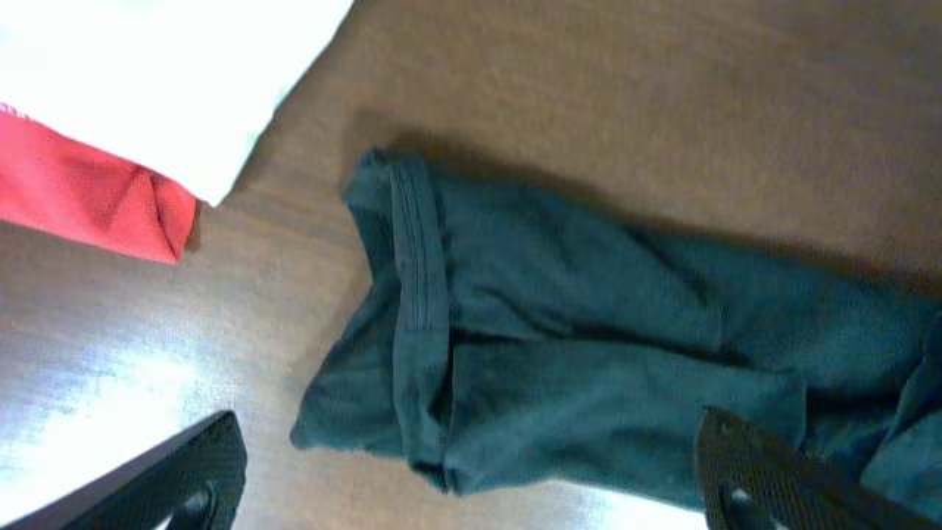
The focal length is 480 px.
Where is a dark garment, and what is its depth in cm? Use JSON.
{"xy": [551, 336], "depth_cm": 27.2}
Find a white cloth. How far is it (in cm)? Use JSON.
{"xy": [158, 78], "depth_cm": 21.5}
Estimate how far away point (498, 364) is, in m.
0.269
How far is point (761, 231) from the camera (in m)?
0.281
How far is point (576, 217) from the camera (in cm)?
26.6
